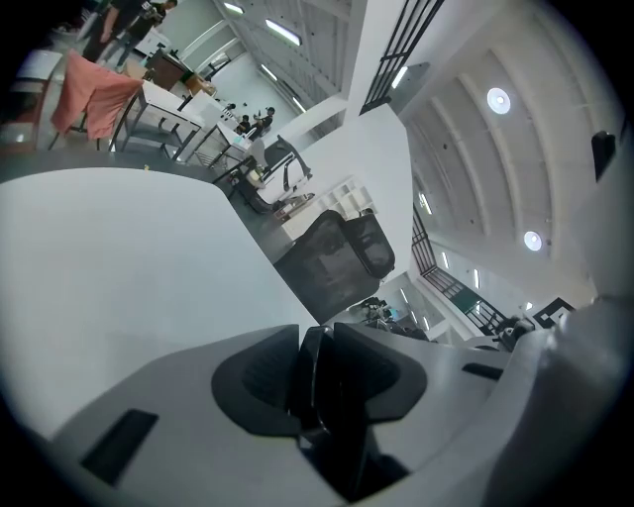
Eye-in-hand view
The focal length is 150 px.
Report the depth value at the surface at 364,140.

288.9 centimetres.

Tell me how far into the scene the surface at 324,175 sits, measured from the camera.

Around 317.1 centimetres.

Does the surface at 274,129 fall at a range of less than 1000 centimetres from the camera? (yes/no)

Yes.

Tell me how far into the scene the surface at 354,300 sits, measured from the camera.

About 77.5 centimetres from the camera.

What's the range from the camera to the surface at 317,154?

About 307.1 centimetres.

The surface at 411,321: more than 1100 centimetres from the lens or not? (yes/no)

No.

